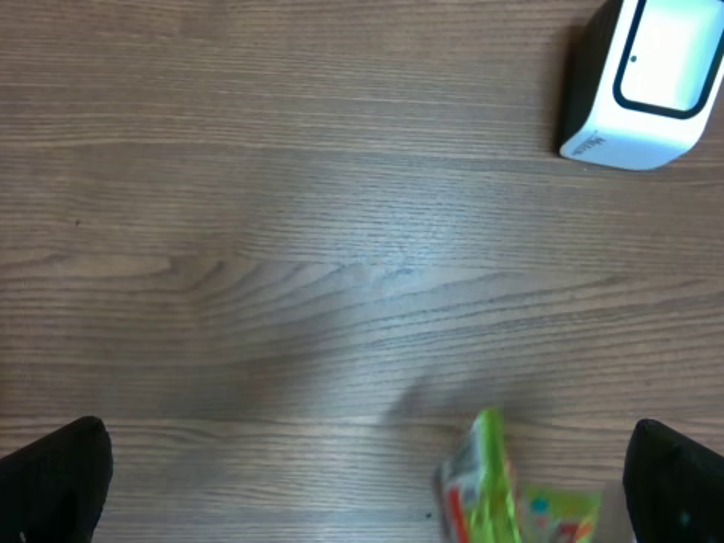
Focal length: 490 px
**Does the hand have to go higher or lower in its camera image to point at the white barcode scanner?**
up

**Relative to the hand, does the white barcode scanner fall on the left or right?**
right

**Along the approach vector, what's the offset from the TCP to the white barcode scanner, in cm? Just the number.**
30.3

